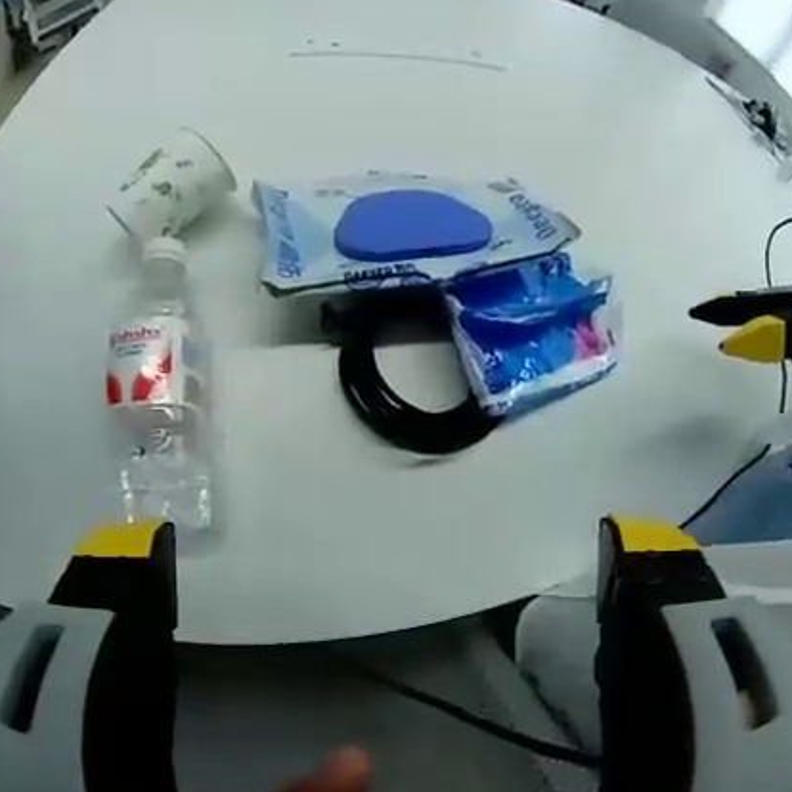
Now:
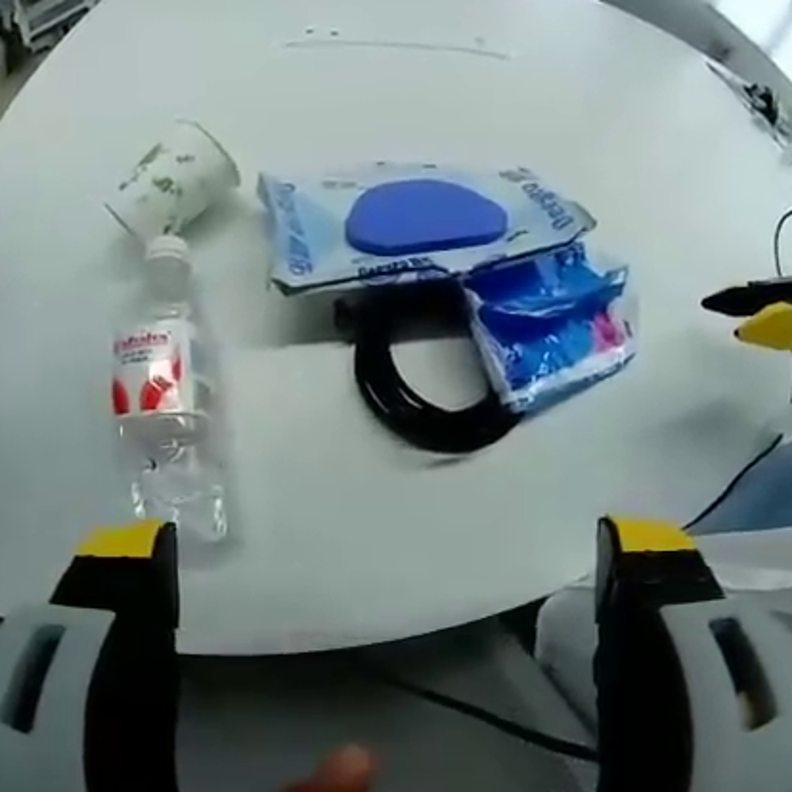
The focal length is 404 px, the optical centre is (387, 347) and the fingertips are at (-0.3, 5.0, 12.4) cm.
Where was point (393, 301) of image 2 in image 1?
[377, 305]
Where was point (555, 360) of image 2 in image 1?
[536, 366]
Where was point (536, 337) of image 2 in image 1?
[517, 343]
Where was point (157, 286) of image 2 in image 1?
[154, 284]
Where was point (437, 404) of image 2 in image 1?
[418, 406]
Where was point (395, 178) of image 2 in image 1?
[384, 188]
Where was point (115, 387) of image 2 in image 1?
[109, 378]
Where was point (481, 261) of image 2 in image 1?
[463, 268]
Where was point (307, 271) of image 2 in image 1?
[296, 274]
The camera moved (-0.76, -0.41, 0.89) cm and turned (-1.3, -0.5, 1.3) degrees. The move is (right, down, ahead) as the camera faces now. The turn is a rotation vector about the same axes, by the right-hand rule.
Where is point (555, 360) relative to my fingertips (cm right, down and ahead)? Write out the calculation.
Same point in image 1: (536, 366)
Lens distortion: too large to triangulate
Depth ≈ 24.4 cm
Right of the camera ≈ 10.8 cm
Down from the camera ≈ 0.9 cm
From the fingertips = (right, down, depth) − fingertips = (10.8, 0.9, 24.4) − (-0.3, 5.0, 12.4) = (11.1, -4.1, 12.0) cm
Between the fingers? no
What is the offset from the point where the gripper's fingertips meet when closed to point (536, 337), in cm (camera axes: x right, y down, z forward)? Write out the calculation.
Same point in image 1: (517, 343)
Lens distortion: too large to triangulate
Depth ≈ 24.2 cm
Right of the camera ≈ 9.4 cm
Down from the camera ≈ -0.6 cm
From the fingertips = (right, down, depth) − fingertips = (9.4, -0.6, 24.2) − (-0.3, 5.0, 12.4) = (9.7, -5.6, 11.8) cm
Between the fingers? no
